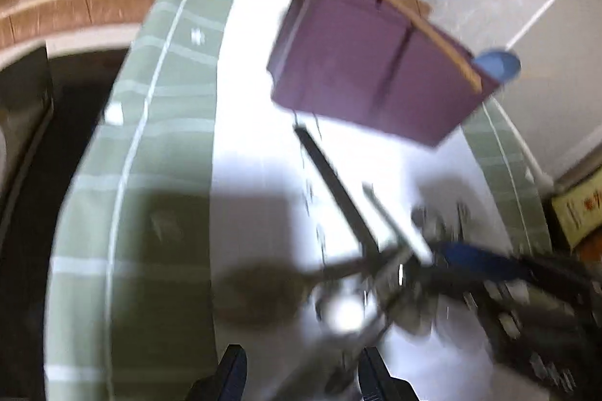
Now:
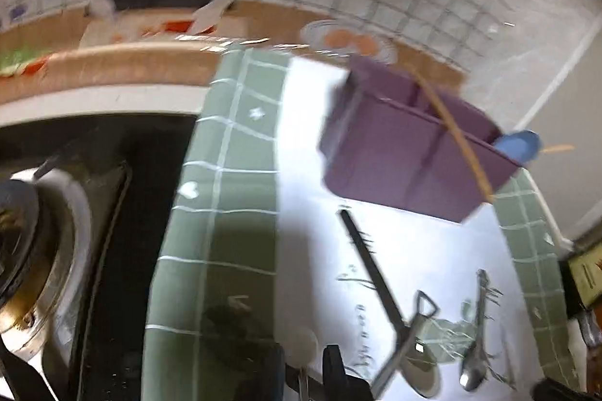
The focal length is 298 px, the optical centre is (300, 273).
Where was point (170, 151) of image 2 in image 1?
[99, 82]
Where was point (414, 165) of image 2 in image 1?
[378, 74]
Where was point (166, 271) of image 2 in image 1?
[81, 200]
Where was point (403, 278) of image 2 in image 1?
[372, 198]
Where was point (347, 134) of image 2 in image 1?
[298, 38]
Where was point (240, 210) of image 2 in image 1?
[171, 128]
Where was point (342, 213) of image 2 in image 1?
[297, 131]
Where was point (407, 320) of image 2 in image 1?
[381, 245]
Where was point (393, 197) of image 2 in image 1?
[354, 114]
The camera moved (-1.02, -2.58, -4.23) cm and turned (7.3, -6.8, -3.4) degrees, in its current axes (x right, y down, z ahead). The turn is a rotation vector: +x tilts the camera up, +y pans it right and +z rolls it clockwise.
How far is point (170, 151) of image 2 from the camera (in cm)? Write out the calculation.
Same point in image 1: (99, 82)
Lens distortion: too large to triangulate
Depth by eye ≈ 22.9 cm
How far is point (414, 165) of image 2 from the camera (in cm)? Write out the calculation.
Same point in image 1: (378, 74)
Lens distortion: too large to triangulate
Depth by eye ≈ 22.4 cm
